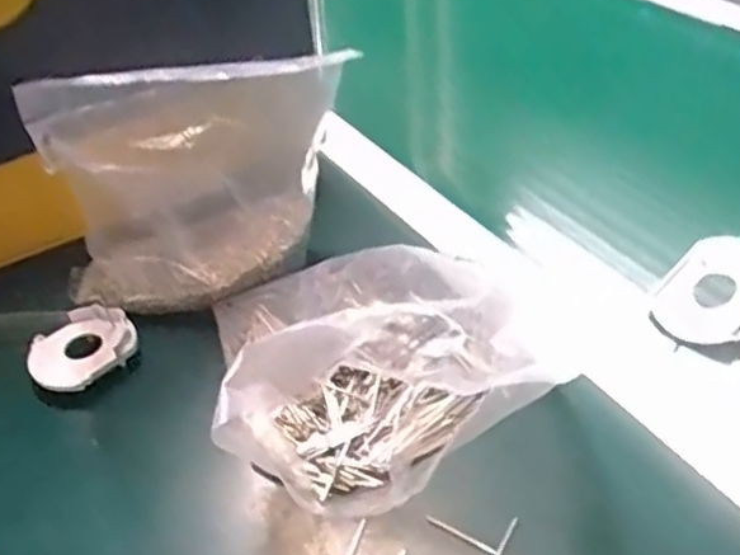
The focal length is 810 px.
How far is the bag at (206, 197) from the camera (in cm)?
51.2
